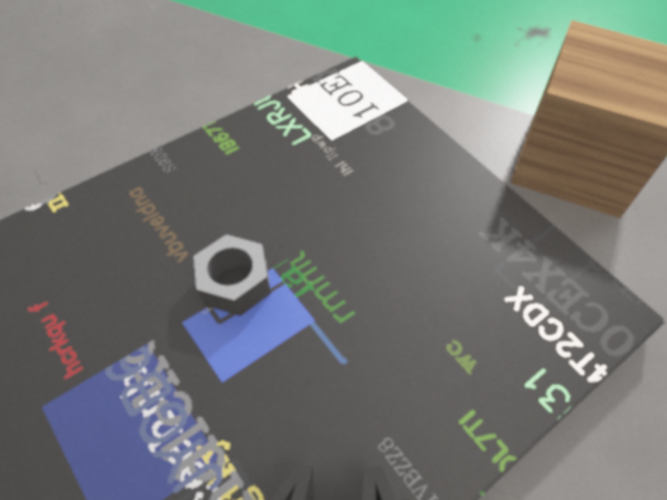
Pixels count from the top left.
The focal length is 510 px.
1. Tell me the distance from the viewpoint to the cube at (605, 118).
About 15.4 cm from the camera.
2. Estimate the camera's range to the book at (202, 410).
Looks like 13.4 cm.
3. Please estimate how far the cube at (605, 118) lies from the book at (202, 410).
About 14.6 cm.
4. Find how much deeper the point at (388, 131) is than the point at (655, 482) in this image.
Around 5.9 cm, I think.
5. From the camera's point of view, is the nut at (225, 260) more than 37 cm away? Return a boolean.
false
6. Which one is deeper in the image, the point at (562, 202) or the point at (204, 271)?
the point at (562, 202)
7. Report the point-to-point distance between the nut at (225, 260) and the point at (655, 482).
I get 13.7 cm.
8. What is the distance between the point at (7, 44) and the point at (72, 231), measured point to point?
Around 12.7 cm, point to point.
